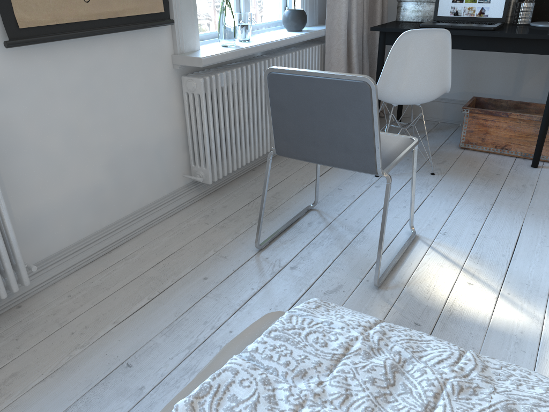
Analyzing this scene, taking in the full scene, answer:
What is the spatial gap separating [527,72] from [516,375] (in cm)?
326

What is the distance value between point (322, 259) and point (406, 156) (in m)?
1.38

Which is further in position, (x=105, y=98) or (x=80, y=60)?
(x=105, y=98)

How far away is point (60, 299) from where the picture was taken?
1806mm

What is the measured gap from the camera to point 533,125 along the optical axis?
9.57ft

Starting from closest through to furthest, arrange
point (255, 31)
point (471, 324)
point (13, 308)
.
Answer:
point (471, 324) → point (13, 308) → point (255, 31)

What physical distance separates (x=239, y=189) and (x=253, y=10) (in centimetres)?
112

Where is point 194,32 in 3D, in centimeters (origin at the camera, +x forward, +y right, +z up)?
(229, -38, 88)

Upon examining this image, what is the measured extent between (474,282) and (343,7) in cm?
202

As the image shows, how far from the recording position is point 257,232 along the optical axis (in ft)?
6.69

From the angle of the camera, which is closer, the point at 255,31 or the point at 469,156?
the point at 255,31

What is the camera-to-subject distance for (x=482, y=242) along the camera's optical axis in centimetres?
212

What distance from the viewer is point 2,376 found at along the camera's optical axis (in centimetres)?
147

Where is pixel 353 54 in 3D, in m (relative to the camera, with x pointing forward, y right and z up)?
(3.24, 0.54, 1.09)

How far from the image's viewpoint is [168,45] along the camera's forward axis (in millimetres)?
2197

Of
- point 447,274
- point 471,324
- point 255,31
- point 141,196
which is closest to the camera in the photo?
point 471,324

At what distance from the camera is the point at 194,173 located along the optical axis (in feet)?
8.21

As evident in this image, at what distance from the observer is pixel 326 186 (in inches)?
106

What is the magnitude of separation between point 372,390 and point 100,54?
1.75m

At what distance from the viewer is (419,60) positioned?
8.11 ft

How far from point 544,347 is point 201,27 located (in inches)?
84.6

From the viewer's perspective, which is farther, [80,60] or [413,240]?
[413,240]

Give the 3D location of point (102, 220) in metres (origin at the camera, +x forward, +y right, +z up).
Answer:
(2.10, -0.76, -0.02)
